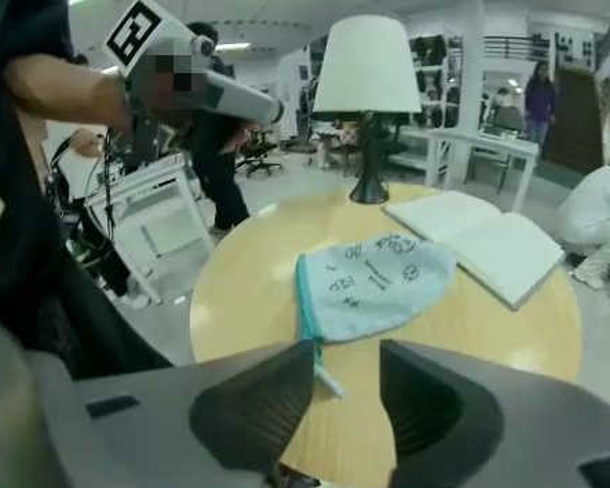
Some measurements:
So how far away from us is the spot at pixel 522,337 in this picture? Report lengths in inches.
5.6 inches
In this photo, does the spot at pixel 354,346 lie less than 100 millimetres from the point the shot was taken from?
No
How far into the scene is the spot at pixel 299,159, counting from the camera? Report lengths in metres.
4.128 metres
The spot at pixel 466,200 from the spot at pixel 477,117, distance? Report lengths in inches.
106.3 inches
